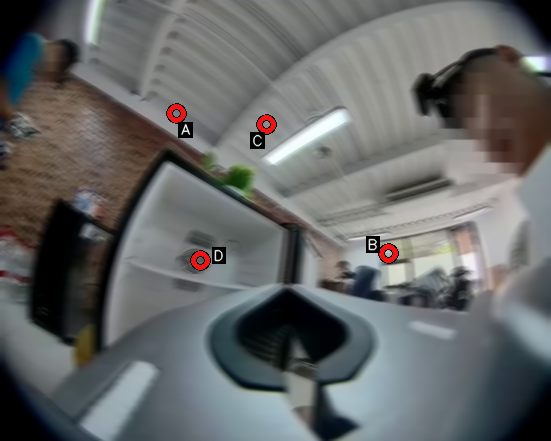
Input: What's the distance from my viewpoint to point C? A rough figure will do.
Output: I'd estimate 1.7 metres.
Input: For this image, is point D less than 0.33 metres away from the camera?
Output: No.
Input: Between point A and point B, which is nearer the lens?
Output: Point A.
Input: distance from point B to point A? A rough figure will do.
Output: It comes to 6.2 metres.
